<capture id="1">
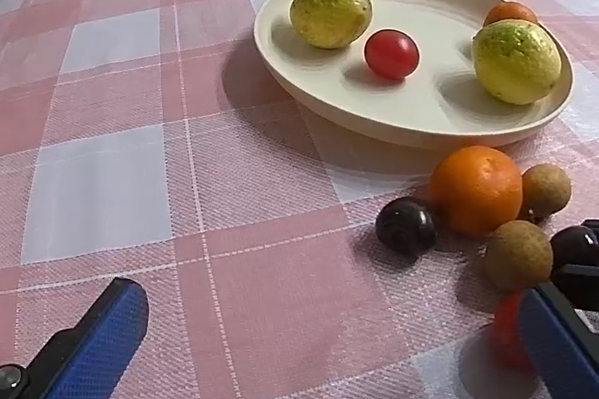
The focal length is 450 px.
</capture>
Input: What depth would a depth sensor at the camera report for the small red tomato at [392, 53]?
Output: 25.4 centimetres
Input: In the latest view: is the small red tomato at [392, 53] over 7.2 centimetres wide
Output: nope
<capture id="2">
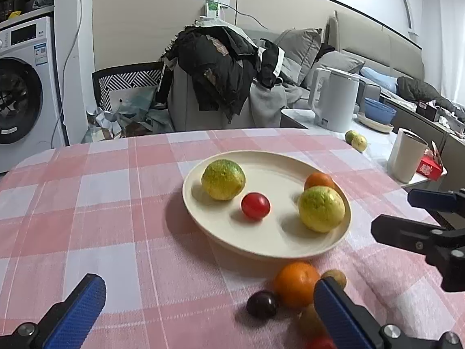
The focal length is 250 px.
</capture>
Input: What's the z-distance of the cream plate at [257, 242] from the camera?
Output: 25.6 centimetres
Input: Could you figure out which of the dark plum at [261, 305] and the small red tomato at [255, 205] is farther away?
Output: the small red tomato
